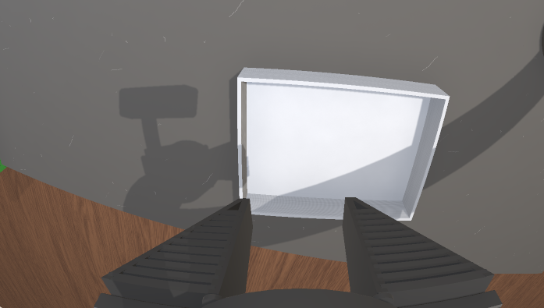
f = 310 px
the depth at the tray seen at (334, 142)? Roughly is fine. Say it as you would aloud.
Thirty-two centimetres
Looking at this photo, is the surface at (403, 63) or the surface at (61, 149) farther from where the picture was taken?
The surface at (61, 149)
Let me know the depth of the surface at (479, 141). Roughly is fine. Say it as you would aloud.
Thirty-one centimetres
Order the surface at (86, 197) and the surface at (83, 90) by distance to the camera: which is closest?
The surface at (83, 90)
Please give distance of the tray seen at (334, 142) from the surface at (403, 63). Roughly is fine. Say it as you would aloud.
Eleven centimetres
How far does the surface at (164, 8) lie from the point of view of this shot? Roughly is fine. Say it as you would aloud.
Twenty-seven centimetres
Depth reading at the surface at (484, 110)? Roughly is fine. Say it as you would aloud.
Twenty-nine centimetres
